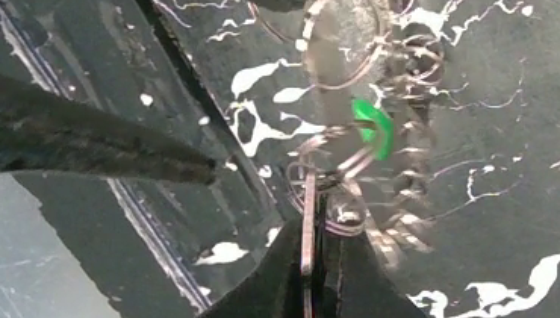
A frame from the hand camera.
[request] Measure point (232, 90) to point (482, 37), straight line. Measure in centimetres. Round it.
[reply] 12 centimetres
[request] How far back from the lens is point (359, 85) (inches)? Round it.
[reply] 11 inches
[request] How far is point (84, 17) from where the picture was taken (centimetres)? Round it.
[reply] 32 centimetres
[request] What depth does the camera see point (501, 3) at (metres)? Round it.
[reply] 0.26 metres
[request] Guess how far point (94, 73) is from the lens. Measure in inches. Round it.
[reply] 13 inches
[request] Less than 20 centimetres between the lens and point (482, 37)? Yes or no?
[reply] No
